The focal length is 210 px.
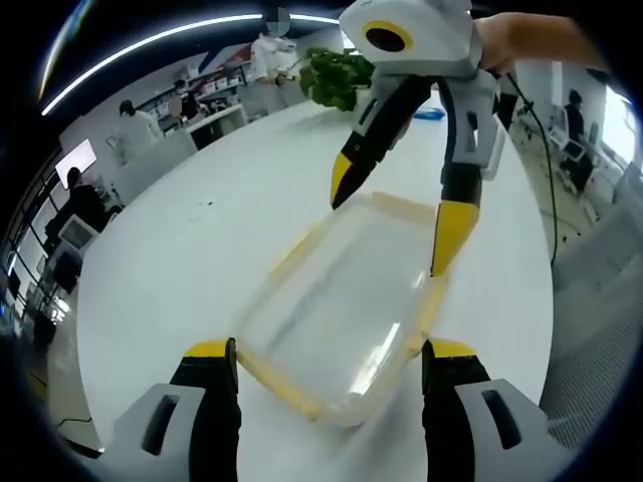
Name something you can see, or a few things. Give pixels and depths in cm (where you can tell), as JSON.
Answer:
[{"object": "clear plastic food container", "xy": [337, 316]}, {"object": "green plant", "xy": [337, 75], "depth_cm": 50.9}, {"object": "white table", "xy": [181, 250], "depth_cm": 30.5}, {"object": "black cable", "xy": [552, 192]}]

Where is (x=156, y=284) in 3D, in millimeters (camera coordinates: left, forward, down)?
(279, 258, 71)

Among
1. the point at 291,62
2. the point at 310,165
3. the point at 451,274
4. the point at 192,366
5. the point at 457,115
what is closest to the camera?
the point at 192,366

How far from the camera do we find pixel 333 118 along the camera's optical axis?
2.303ft

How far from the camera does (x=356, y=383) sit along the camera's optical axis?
129mm

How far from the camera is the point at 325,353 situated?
5.90 inches

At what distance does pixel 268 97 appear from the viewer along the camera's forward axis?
1.221 m

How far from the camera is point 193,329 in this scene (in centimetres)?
19.9

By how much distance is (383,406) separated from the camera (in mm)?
128

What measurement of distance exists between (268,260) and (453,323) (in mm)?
221

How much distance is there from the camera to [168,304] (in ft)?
0.748

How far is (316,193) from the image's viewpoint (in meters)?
0.346

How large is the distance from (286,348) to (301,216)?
197 mm

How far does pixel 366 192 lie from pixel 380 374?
10.43 inches

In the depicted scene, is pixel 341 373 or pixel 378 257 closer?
pixel 341 373

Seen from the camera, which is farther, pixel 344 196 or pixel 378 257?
pixel 378 257

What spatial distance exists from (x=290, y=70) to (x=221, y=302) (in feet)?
4.555

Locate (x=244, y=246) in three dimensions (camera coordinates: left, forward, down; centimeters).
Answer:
(11.7, 28.4, 0.8)
